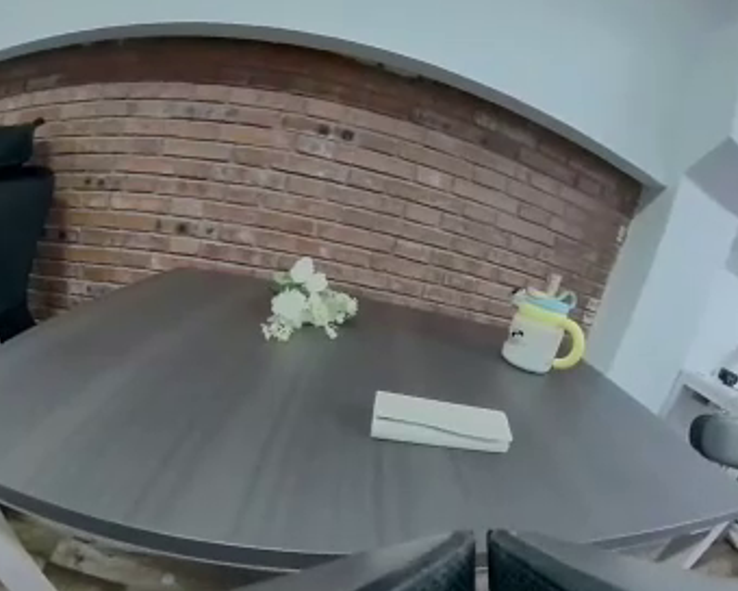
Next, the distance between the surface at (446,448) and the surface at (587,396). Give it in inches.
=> 16.2
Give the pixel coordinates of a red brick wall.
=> (324,192)
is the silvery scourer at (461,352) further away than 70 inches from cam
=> not visible
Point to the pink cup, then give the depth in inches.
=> not in frame
